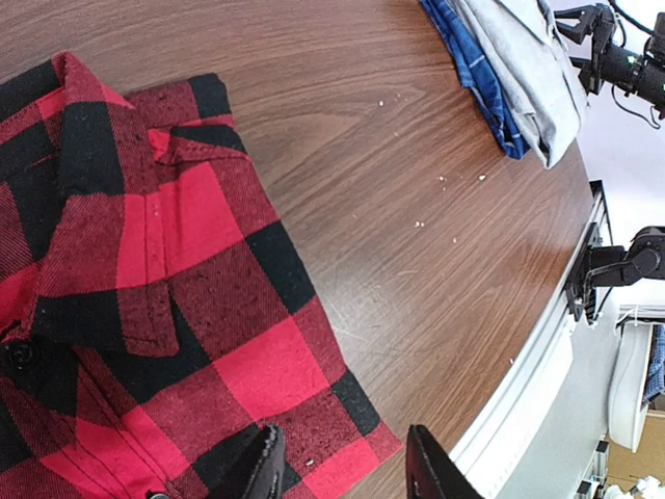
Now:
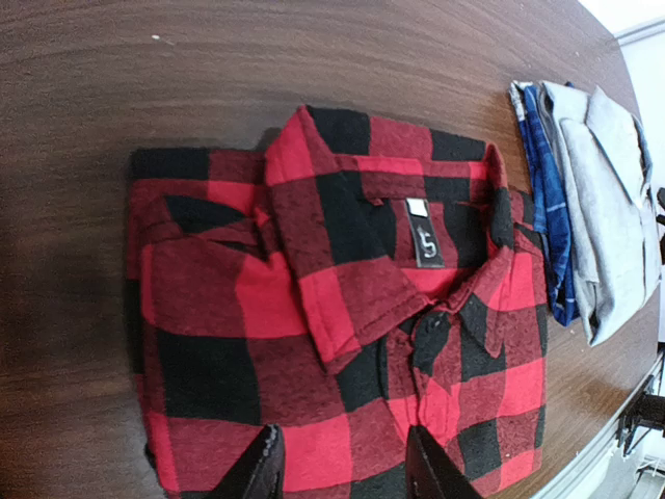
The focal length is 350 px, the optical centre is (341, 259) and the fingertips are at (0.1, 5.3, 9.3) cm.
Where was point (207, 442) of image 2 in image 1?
out of view
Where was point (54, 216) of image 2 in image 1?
out of view
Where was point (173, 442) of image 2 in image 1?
out of view
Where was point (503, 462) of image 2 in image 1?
[305, 473]
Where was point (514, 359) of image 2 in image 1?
[223, 340]
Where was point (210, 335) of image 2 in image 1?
out of view
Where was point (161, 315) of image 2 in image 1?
out of view
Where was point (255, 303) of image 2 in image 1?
out of view
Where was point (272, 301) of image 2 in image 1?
out of view
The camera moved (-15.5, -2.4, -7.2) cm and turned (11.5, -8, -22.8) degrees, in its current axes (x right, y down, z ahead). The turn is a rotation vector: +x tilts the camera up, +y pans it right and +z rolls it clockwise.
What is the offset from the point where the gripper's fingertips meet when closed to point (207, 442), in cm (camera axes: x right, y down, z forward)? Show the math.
Same point in image 1: out of view, so can't triangulate
Depth ~ 11.8 cm
Right of the camera ~ -5.3 cm
Down from the camera ~ 7.2 cm
Offset = (right, down, depth) - fingertips = (-5.3, 7.2, 11.8) - (0.1, 5.3, 9.3) = (-5.4, 1.9, 2.5) cm
Between the fingers? no
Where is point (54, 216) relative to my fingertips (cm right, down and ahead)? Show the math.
Same point in image 1: out of view, so can't triangulate
Depth ~ 12.2 cm
Right of the camera ~ -13.1 cm
Down from the camera ~ -2.0 cm
Offset = (right, down, depth) - fingertips = (-13.1, -2.0, 12.2) - (0.1, 5.3, 9.3) = (-13.2, -7.3, 2.9) cm
Between the fingers? no
